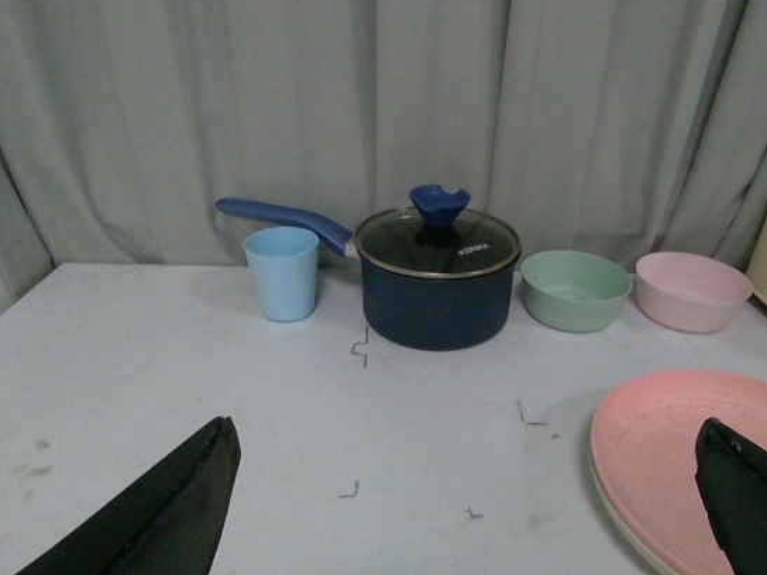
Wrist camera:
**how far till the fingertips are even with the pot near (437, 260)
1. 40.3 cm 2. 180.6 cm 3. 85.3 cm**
1.

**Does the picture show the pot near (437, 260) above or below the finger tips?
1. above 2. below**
1.

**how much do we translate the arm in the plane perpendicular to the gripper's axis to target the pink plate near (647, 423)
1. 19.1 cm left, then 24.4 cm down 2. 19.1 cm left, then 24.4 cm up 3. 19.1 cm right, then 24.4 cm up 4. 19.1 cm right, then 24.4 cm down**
4.

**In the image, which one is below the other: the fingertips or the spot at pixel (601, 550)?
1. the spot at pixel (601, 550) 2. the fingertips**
1.

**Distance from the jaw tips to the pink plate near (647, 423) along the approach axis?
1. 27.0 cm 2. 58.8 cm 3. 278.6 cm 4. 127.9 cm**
1.

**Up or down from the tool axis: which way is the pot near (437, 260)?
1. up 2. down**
2.

